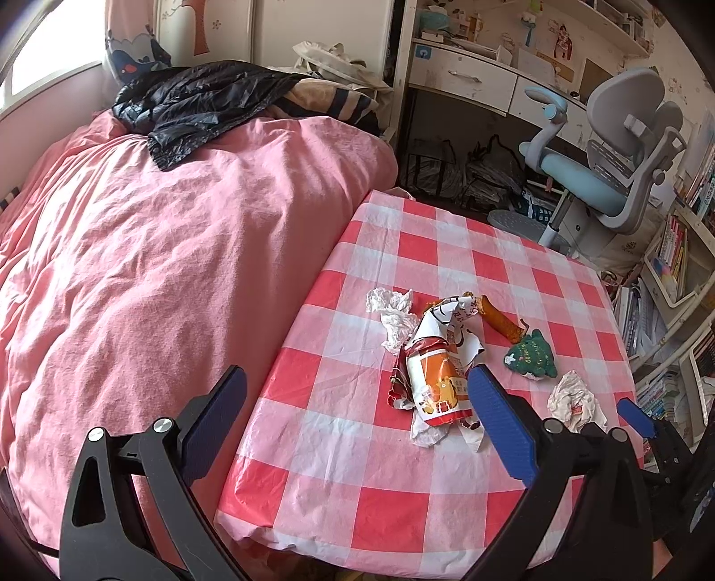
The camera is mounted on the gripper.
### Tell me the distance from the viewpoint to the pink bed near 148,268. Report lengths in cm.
Roughly 22.2 cm.

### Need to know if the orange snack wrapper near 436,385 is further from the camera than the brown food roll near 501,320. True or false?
False.

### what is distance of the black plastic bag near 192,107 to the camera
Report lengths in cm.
47.8 cm from the camera.

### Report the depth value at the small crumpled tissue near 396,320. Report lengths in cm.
Roughly 27.0 cm.

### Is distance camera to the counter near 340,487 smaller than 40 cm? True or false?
True.

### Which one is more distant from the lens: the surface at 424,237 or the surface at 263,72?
That's the surface at 263,72.

